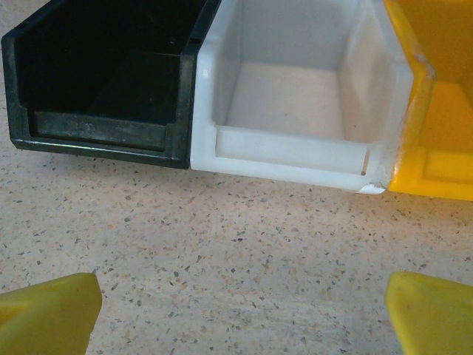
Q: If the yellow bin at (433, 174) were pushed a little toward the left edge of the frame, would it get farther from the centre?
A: no
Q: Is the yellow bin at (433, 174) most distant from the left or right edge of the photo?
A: left
